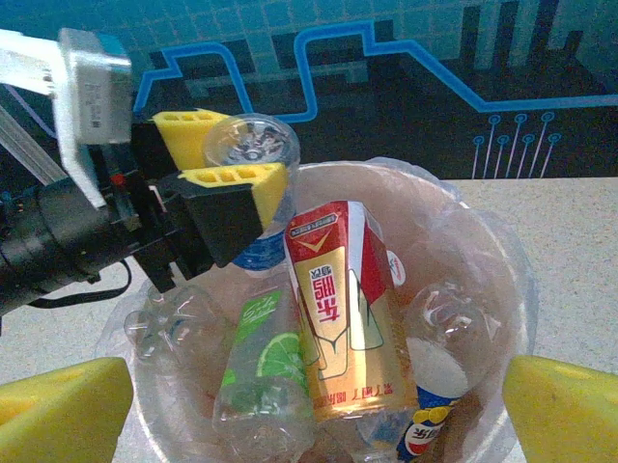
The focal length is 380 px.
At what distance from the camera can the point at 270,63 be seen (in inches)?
22.98

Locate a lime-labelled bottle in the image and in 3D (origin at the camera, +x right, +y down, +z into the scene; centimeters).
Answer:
(261, 362), at (-3.0, 7.9, 23.4)

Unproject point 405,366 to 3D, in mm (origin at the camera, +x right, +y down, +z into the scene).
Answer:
(55, 77, 221)

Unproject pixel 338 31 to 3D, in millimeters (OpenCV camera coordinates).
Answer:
(39, -286, 526)

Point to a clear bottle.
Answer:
(249, 143)

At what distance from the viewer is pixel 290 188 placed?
0.27m

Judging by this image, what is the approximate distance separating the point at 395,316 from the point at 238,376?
0.349 ft

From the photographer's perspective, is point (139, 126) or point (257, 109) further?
point (257, 109)

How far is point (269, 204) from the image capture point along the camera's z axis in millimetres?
221

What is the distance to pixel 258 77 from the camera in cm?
60.7

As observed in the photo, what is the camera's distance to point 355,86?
0.59 m

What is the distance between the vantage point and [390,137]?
0.65 metres

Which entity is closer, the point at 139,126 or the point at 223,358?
the point at 139,126

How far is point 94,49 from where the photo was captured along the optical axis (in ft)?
0.53

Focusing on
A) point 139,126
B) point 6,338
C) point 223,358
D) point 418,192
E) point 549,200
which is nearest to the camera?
point 139,126

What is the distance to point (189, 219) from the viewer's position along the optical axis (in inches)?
7.98

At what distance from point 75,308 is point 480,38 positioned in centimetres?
78.9

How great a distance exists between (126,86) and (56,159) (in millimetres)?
867

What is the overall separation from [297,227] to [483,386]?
6.35 inches
